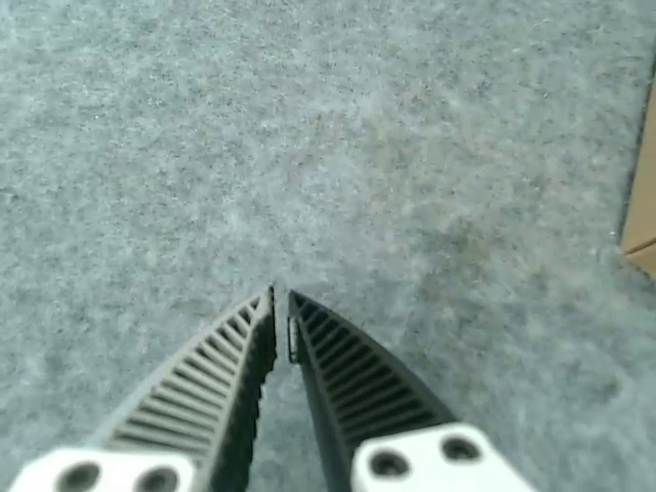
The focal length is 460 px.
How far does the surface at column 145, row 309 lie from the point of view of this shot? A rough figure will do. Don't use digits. Sixteen centimetres.
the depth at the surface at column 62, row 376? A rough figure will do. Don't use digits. Fifteen centimetres.
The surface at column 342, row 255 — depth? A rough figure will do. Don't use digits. Seventeen centimetres.
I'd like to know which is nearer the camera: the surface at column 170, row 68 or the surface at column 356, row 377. The surface at column 356, row 377.
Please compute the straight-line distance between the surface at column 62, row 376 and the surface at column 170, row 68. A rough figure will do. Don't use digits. Thirteen centimetres.
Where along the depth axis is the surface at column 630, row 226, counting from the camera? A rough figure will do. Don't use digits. Eighteen centimetres.
